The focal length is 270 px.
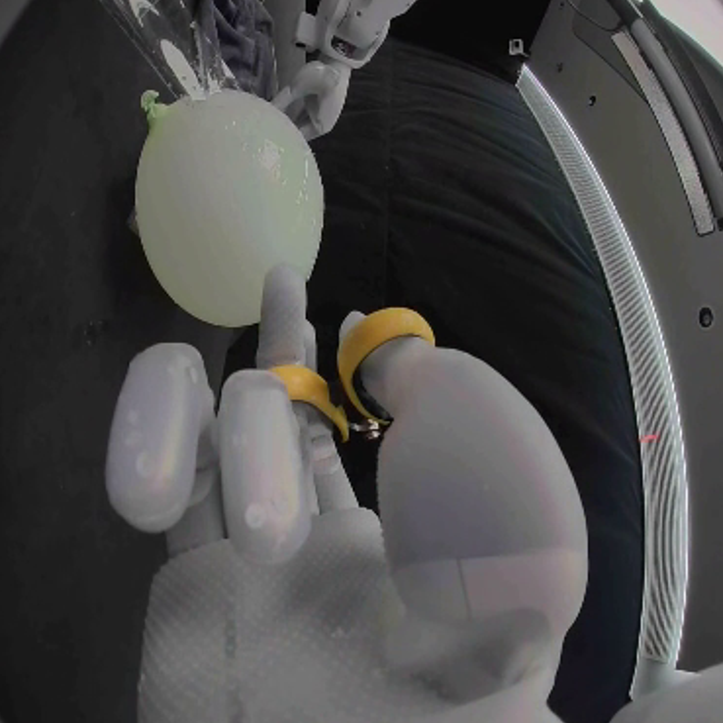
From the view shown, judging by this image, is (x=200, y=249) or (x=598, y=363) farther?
(x=598, y=363)

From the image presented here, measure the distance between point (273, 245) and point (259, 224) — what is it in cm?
1.6

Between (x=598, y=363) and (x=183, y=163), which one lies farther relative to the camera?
(x=598, y=363)

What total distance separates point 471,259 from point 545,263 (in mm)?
460

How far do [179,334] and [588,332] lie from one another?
1471mm

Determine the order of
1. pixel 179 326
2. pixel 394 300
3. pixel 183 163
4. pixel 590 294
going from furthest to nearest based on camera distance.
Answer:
1. pixel 590 294
2. pixel 394 300
3. pixel 179 326
4. pixel 183 163

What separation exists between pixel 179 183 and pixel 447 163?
132.5 cm

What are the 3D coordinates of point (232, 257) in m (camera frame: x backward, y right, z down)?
(-0.168, -0.090, -0.059)

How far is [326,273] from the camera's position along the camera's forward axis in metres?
0.816

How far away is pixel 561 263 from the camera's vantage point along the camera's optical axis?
3.530 feet

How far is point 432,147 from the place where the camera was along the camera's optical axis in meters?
1.158

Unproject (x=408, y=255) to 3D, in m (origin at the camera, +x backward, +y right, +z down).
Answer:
(-0.897, 0.163, -0.298)

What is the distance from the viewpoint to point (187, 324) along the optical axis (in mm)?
276

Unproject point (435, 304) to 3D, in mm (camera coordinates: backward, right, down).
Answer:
(-856, 246, -153)

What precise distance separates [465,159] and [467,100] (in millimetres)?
731

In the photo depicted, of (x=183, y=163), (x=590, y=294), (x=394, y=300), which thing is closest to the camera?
(x=183, y=163)

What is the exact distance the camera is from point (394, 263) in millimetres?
876

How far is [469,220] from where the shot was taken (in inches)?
40.27

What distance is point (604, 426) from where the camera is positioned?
84.7 cm

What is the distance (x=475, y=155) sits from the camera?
47.72 inches

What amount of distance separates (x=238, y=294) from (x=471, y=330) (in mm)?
815

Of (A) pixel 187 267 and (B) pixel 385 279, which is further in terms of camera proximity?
(B) pixel 385 279

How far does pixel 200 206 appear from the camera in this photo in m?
0.145
